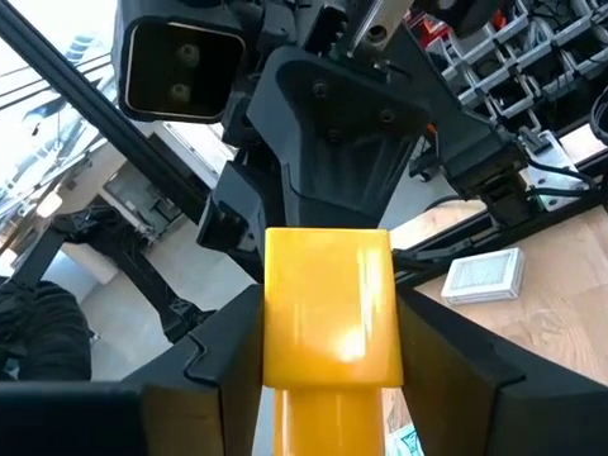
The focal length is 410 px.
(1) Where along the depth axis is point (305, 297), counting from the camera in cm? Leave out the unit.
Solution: 9.5
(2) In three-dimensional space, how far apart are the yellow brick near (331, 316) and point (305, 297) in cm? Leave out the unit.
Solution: 0.7
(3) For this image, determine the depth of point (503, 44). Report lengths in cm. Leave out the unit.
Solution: 182.8
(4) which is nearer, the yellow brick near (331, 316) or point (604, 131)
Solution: yellow brick near (331, 316)
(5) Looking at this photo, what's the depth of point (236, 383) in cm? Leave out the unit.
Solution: 6.8
